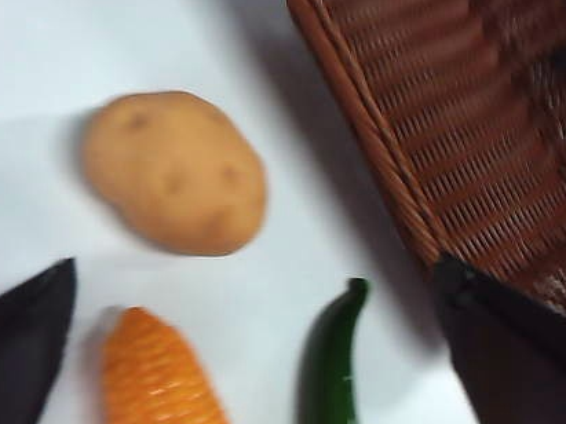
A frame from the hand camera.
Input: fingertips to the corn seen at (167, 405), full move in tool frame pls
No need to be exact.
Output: left 3 centimeters, down 9 centimeters, forward 7 centimeters
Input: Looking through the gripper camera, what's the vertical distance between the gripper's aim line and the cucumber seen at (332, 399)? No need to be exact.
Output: down 13 centimeters
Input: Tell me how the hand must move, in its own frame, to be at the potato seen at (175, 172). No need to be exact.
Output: left 3 centimeters, down 3 centimeters, forward 13 centimeters
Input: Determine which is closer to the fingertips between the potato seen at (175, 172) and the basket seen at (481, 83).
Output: the potato
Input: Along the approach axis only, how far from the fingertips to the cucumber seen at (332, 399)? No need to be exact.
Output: 11 centimeters
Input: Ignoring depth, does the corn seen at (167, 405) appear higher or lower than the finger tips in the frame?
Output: lower
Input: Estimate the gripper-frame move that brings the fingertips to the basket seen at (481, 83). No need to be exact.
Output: right 15 centimeters, down 3 centimeters, forward 29 centimeters
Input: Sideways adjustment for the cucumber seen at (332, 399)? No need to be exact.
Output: right 3 centimeters
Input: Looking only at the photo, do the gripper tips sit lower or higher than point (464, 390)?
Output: higher
